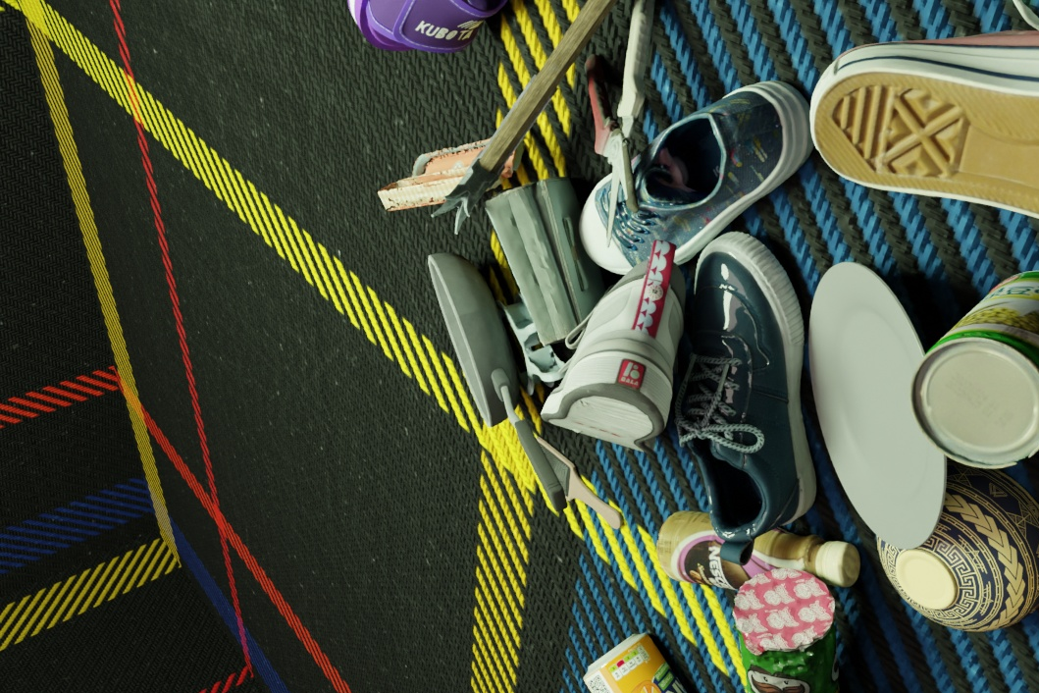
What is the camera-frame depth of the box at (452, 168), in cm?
84.5
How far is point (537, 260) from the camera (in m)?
0.713
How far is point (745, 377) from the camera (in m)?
0.604
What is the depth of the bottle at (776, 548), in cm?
71.2
